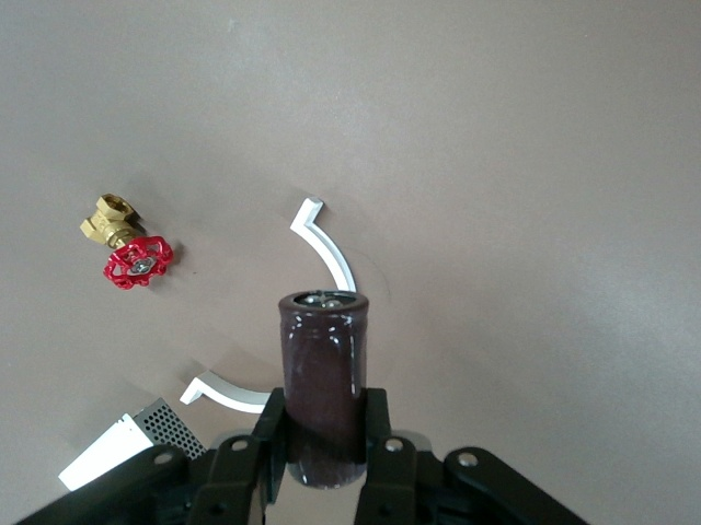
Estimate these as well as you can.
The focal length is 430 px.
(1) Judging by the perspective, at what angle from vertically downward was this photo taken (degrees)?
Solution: ~13°
